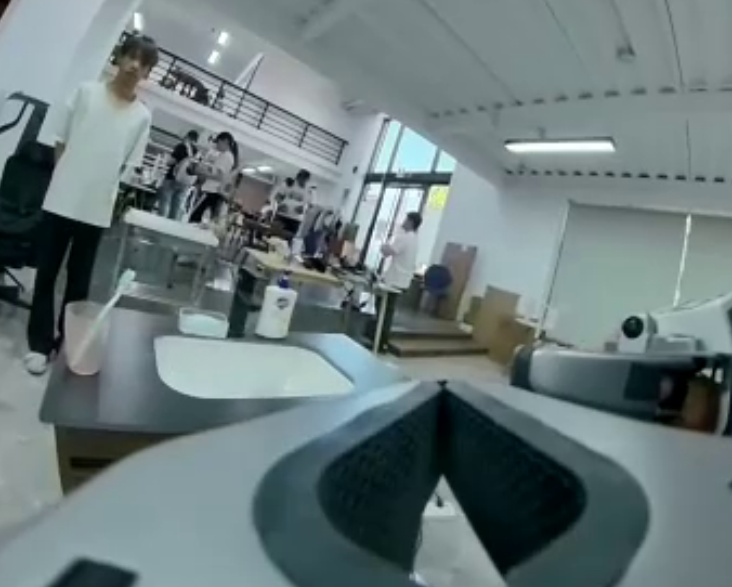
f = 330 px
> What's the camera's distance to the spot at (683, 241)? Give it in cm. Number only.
264.2
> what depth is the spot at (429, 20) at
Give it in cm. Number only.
184.1
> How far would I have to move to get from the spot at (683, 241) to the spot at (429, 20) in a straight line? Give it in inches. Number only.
143.9
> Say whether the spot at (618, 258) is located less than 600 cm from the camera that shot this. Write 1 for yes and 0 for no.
1
